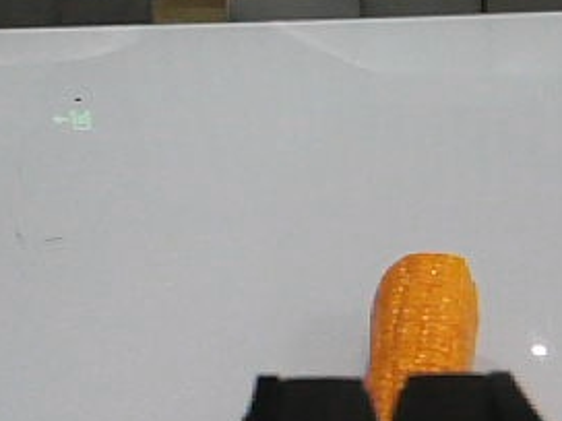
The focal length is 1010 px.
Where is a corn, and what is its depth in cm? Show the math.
Location: (422, 320)
Edges: (370, 344), (475, 355)
Apparent size = √((475 - 370)² + (355 - 344)²) = 106 px
True size ≈ 4.0 cm
Depth = focal length · true size / apparent size = 1010 · 4.0 / 106 = 38.1 cm
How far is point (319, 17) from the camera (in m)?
1.00
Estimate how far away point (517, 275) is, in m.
0.49
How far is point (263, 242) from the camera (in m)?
0.54
